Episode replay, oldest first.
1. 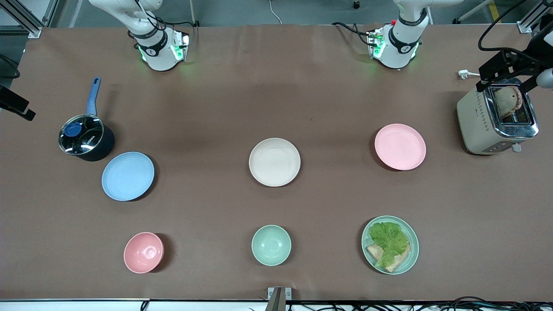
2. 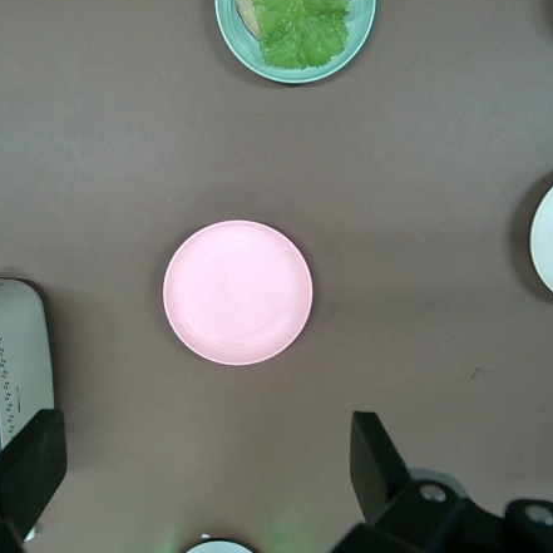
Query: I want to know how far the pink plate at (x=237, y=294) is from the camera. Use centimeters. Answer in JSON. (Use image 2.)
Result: {"result_cm": 67.1}
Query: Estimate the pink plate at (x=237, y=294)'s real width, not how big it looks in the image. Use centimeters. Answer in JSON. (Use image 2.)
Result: {"result_cm": 20.2}
